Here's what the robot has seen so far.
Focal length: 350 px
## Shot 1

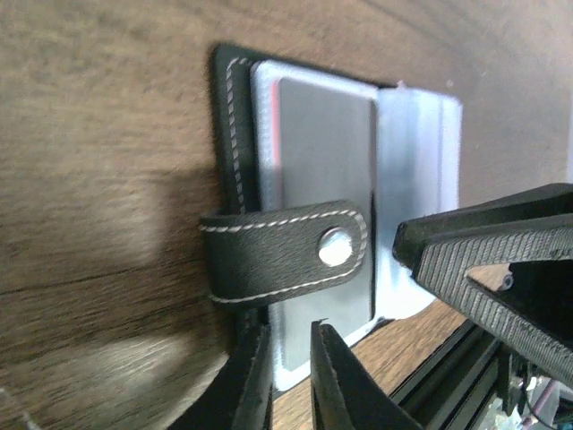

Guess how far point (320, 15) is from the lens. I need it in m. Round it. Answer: roughly 0.12 meters
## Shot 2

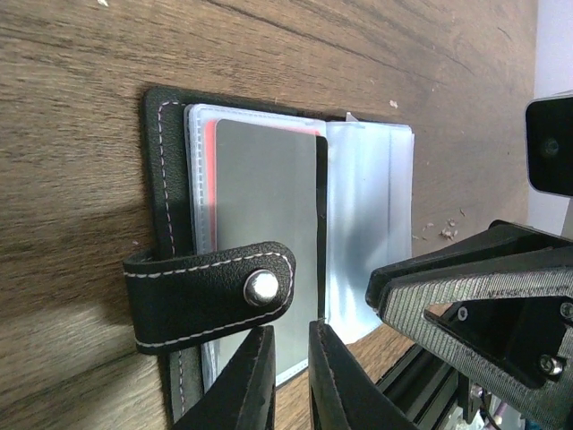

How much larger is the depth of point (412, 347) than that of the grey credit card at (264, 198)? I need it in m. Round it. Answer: roughly 0.13 meters
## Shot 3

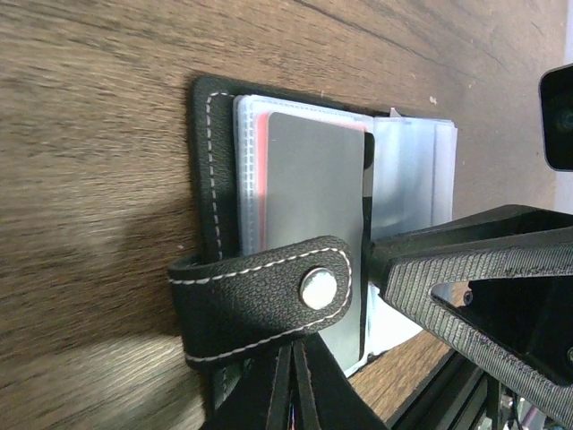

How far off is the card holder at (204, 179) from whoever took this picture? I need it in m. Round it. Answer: roughly 0.08 meters
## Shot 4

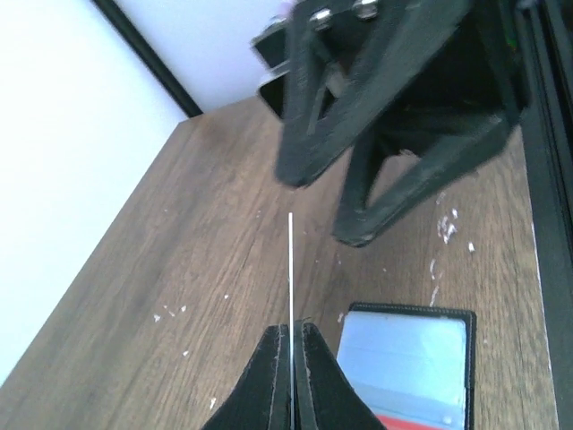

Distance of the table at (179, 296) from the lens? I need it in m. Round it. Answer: roughly 0.46 meters
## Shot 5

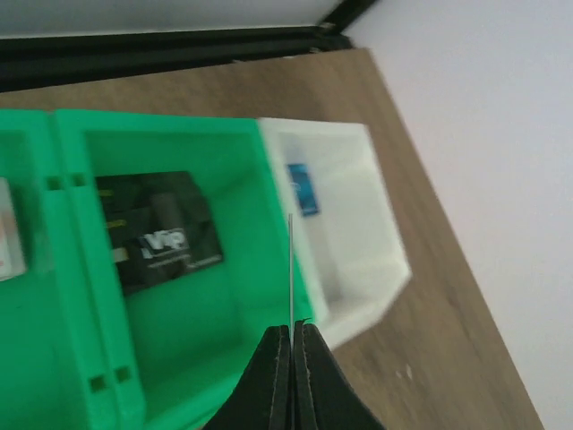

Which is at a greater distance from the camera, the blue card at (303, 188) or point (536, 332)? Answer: point (536, 332)
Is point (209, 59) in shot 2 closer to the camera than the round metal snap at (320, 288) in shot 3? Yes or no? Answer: no
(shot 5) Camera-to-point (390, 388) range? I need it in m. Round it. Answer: roughly 0.37 meters
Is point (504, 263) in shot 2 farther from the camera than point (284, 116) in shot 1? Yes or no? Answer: yes
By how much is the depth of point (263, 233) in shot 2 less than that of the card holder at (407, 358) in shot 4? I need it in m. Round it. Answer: 0.15 meters
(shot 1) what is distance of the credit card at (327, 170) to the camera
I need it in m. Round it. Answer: roughly 0.11 meters
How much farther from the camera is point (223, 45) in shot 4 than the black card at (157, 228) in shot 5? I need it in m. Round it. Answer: 0.49 meters
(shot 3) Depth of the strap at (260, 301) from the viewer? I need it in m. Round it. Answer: roughly 0.07 meters
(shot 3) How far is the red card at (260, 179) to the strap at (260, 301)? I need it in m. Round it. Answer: roughly 0.03 meters
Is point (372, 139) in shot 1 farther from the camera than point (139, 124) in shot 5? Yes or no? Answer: no
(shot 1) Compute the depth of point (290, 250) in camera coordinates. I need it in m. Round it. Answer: roughly 0.08 meters
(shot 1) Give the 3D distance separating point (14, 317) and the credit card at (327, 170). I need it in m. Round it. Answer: roughly 0.09 meters
